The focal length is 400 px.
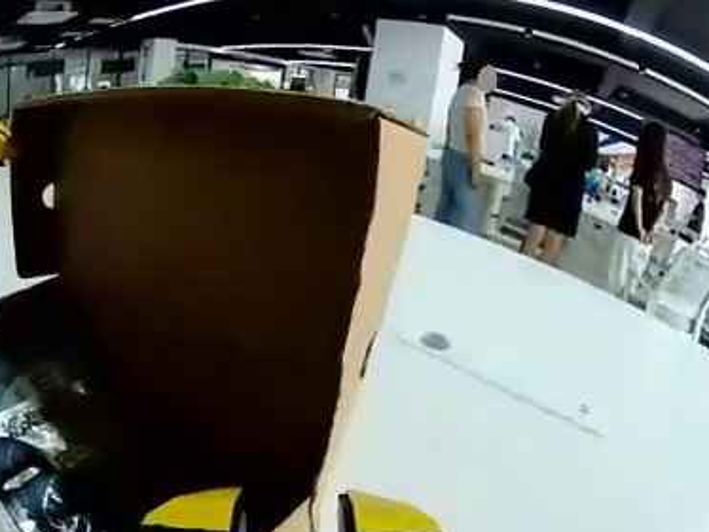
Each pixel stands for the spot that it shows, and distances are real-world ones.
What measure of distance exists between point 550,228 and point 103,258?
282.0cm

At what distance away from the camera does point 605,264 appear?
2.451m

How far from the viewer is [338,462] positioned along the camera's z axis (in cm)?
28.9

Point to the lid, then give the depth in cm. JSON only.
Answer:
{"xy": [199, 290], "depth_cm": 19.6}

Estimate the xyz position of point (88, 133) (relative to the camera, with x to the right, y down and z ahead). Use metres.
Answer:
(-0.177, -0.097, 0.220)

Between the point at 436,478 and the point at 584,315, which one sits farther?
the point at 584,315

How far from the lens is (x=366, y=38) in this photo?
18.246 ft

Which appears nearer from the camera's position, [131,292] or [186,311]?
[186,311]

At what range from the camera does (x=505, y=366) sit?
470 mm

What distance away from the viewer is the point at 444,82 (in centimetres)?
544.4

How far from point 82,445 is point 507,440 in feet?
1.183

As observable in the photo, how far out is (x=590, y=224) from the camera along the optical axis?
2.639 m

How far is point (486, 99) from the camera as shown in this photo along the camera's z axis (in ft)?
8.294

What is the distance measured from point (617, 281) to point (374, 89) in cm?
437.3

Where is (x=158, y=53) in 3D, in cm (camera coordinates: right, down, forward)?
(-313.1, -373.1, 553.1)

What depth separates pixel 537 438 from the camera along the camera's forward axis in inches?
13.97

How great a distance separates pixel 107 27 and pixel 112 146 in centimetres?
718.9
